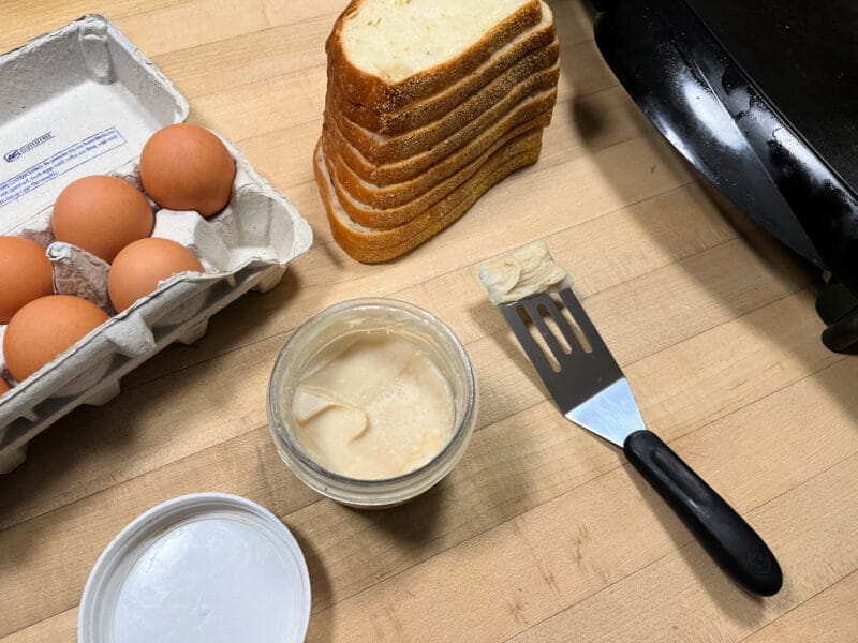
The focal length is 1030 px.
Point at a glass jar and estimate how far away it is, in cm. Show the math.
Pixel: (369, 323)
Edge pixels: (324, 494), (416, 308)
Span in the image = sqrt((416 - 324)**2 + (494 - 308)**2) = 208 px
True span ~ 8.4 cm
Distance from the camera = focal length * true span / span in the image = 1030 * 8.4 / 208 = 41.6 cm
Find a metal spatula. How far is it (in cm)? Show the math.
Pixel: (626, 430)
Edge pixels: (519, 301), (774, 593)
Span in the image = sqrt((774 - 519)**2 + (593 - 301)**2) = 388 px
True span ~ 17.3 cm
Distance from the camera = focal length * true span / span in the image = 1030 * 17.3 / 388 = 45.9 cm
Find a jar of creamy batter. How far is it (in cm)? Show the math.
Pixel: (371, 402)
Edge pixels: (292, 470), (450, 333)
Span in the image = sqrt((450 - 292)**2 + (470 - 333)**2) = 209 px
True span ~ 8.6 cm
Distance from the camera = focal length * true span / span in the image = 1030 * 8.6 / 209 = 42.4 cm
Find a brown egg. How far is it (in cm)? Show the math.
Pixel: (102, 215)
Edge pixels: (53, 214), (153, 217)
Span in the image = sqrt((153 - 53)**2 + (217 - 214)**2) = 100 px
True span ~ 4.5 cm
Distance from the camera = focal length * true span / span in the image = 1030 * 4.5 / 100 = 46.4 cm
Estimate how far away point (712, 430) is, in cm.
47.6
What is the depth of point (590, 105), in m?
0.568
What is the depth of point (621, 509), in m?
0.452
